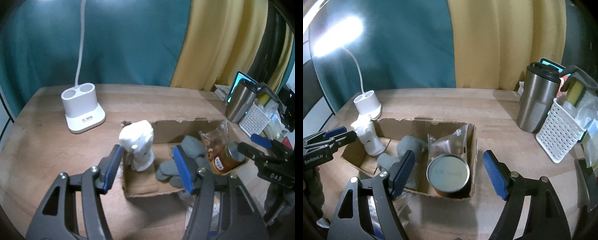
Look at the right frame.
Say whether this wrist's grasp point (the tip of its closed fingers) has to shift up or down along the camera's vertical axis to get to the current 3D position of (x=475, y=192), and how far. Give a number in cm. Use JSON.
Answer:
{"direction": "down", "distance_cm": 8.6}

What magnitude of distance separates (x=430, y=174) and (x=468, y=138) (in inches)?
3.62

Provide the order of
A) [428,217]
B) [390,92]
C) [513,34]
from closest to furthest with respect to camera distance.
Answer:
1. [428,217]
2. [513,34]
3. [390,92]

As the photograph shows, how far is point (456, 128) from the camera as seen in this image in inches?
7.68

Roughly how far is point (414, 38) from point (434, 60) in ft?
0.361

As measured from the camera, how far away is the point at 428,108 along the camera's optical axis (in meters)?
0.345

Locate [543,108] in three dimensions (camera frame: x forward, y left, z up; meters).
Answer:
(0.178, -0.201, 0.025)

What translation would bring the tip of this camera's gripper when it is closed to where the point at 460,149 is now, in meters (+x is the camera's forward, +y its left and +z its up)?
(0.039, -0.017, -0.007)

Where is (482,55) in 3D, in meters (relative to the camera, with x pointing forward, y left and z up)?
(0.310, -0.104, 0.208)

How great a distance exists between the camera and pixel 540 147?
0.203 metres

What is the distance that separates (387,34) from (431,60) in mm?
208

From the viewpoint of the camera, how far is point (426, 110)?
13.33 inches

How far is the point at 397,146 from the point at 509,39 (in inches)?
16.90

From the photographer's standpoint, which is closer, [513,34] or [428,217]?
[428,217]

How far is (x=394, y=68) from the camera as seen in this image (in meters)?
0.390

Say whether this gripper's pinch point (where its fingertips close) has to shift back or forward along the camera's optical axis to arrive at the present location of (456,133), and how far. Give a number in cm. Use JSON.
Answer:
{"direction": "forward", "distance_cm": 5.2}

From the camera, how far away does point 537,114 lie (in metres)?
0.197

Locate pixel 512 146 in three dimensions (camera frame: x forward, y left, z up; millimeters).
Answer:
(221, -141, -57)

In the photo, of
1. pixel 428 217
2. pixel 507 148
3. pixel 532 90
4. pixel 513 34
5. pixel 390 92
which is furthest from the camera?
pixel 390 92

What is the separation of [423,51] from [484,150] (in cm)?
35.6

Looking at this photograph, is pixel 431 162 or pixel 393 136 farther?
pixel 393 136

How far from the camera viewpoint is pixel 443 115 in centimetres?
31.5

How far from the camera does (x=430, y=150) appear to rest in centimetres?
19.2

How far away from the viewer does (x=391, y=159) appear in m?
0.185

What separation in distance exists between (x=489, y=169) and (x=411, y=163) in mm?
73

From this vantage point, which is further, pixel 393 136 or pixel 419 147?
pixel 393 136

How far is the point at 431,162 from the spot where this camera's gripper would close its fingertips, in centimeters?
3.3
